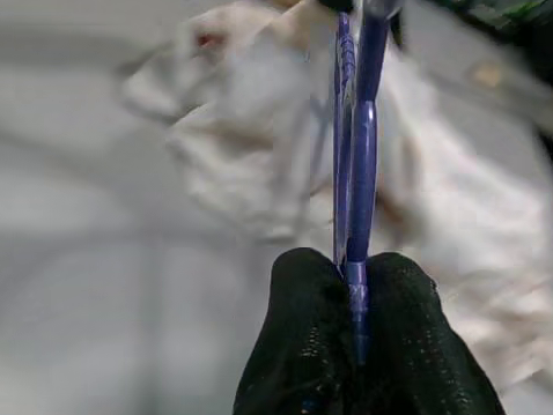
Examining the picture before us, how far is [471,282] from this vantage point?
10.21 inches

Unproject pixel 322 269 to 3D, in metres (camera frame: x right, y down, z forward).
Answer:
(0.008, 0.011, 0.083)

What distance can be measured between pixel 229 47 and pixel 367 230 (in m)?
0.331

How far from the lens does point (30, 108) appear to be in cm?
32.8

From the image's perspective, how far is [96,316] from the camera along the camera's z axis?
224 mm

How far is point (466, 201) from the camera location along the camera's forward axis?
256 millimetres

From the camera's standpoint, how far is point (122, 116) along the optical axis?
1.169ft

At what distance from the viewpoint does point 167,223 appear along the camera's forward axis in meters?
0.286

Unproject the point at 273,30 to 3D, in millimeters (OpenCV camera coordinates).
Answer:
(-1, -107, 291)

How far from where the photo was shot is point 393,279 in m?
0.077

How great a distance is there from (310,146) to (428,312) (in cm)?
22.4

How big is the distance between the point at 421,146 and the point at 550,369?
0.556 ft

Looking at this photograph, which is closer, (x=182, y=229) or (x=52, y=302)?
(x=52, y=302)

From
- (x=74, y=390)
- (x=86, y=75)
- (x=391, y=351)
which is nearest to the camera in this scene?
(x=391, y=351)

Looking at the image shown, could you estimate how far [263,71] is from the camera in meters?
0.292

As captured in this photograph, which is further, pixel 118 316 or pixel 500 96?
pixel 500 96

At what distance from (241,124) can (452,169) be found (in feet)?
0.427
